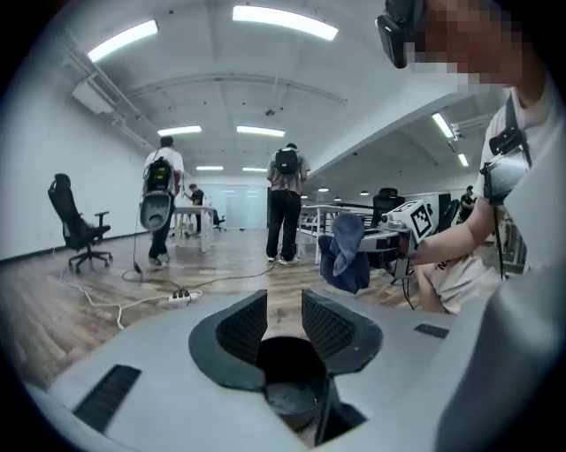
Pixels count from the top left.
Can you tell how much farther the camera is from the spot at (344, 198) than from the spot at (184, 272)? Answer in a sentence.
It's 12.9 ft farther away.
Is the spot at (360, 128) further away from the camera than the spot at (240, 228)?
no
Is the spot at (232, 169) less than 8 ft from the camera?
no
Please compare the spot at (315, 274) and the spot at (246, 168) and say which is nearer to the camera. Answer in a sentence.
Pretty sure it's the spot at (315, 274).
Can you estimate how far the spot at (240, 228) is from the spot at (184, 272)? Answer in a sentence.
I get 12.3 ft.
